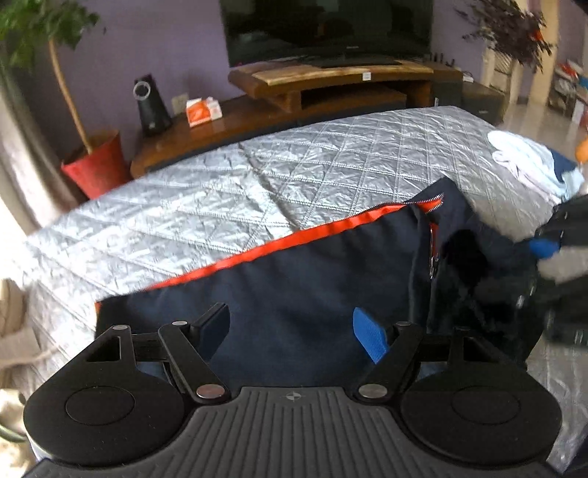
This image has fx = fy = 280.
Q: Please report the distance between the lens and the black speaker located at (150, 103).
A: around 833 millimetres
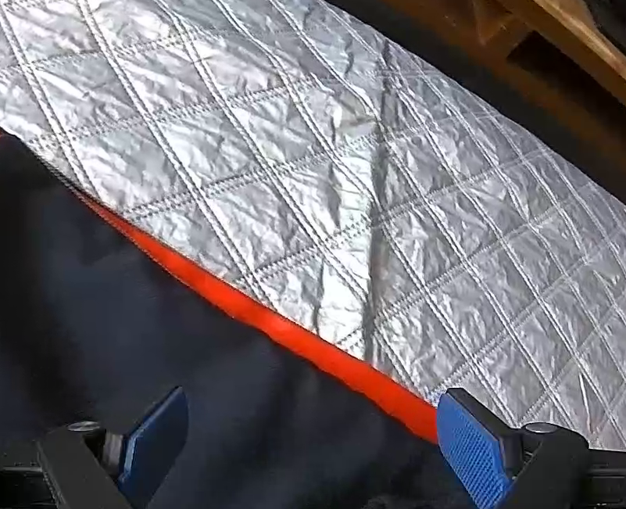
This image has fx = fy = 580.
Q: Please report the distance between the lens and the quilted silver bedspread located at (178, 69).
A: around 319 millimetres
